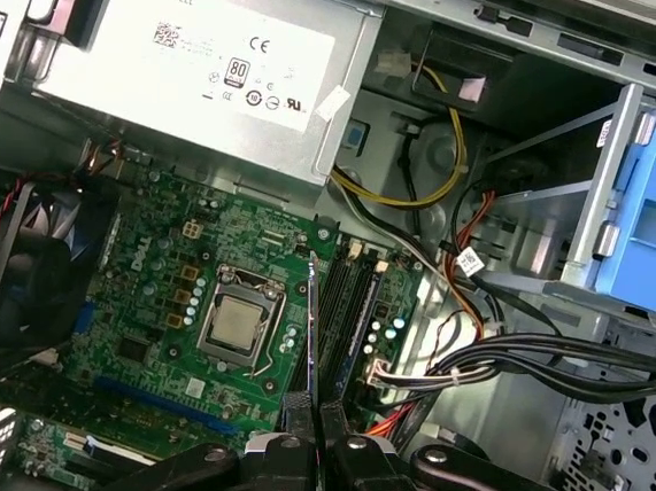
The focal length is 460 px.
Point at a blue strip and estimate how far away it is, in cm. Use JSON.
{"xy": [210, 421], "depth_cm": 32.6}
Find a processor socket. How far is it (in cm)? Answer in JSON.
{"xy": [246, 306], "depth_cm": 32.8}
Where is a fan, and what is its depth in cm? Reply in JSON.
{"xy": [47, 241], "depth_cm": 23.1}
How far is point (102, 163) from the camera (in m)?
0.288
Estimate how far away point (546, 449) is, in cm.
34.3
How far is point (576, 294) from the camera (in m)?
0.205
